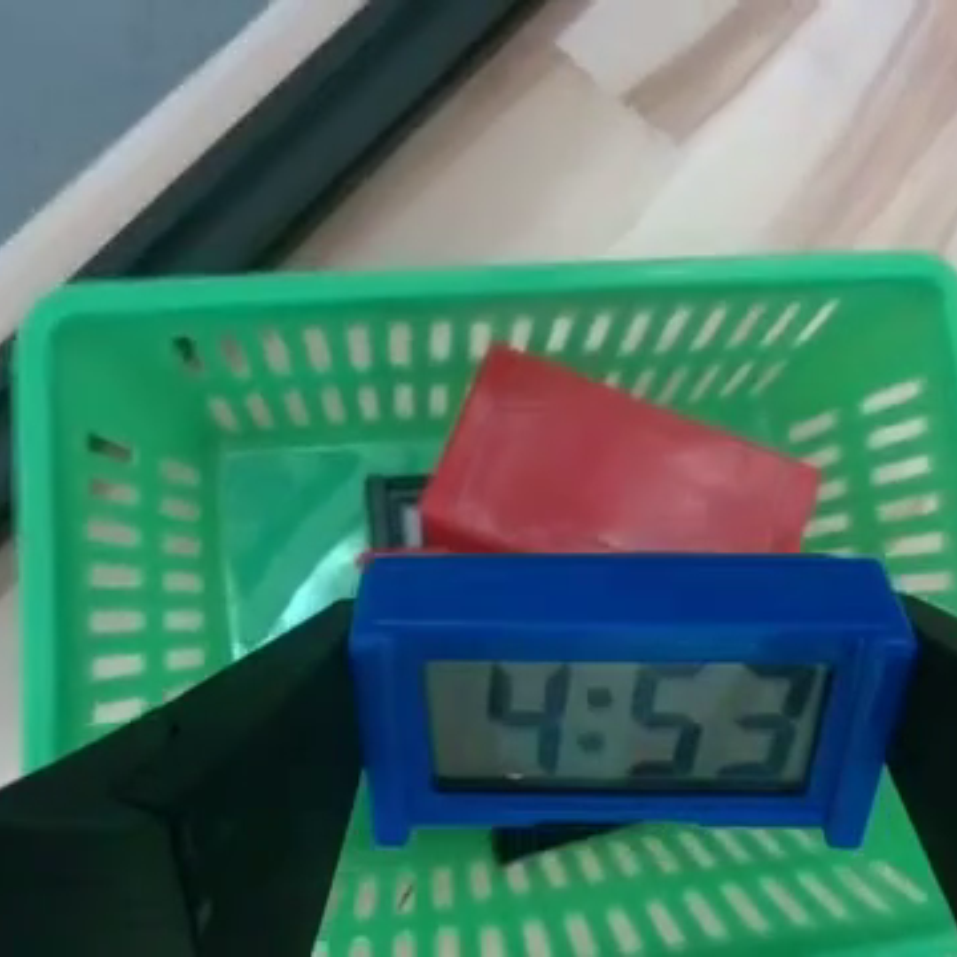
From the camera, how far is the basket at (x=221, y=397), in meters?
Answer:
Around 0.159 m.
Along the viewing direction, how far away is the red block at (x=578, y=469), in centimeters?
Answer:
Maybe 14.3 cm.
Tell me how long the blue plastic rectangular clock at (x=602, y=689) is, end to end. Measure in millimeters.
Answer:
It's about 60 mm long.
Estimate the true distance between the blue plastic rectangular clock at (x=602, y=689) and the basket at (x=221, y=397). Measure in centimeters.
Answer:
Estimated: 10.1 cm.
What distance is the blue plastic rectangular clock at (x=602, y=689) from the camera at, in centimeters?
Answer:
The depth is 9.5 cm.
